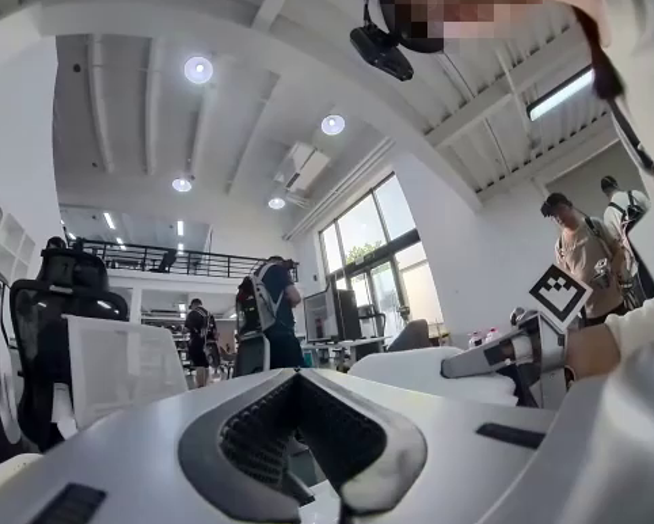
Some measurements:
distance from camera to the spot at pixel x=265, y=344? No need to be exact. Write numbers in words. One hundred thirty-one centimetres.
Is the spot at pixel x=120, y=360 at a shallower depth than the spot at pixel x=223, y=276? Yes.
Between the spot at pixel x=223, y=276 and the spot at pixel x=396, y=171, what's the distance? No need to be exact. Write numbers in words. Five hundred seventy-eight centimetres.
does the spot at pixel x=479, y=224 sit closer to the lens than the spot at pixel x=242, y=326 does No.
Please report the distance between the lens and the spot at pixel x=396, y=171. No need to be exact. Write numbers in words. Four hundred seventy-nine centimetres.
Give the depth of the spot at pixel x=194, y=181 relative to the camera. No need to be exact. Write numbers in words. Five hundred eighty-seven centimetres.
Q: distance between the spot at pixel x=242, y=326 and the spot at pixel x=120, y=360? No need to be exact. Write numbers in words. One hundred four centimetres.
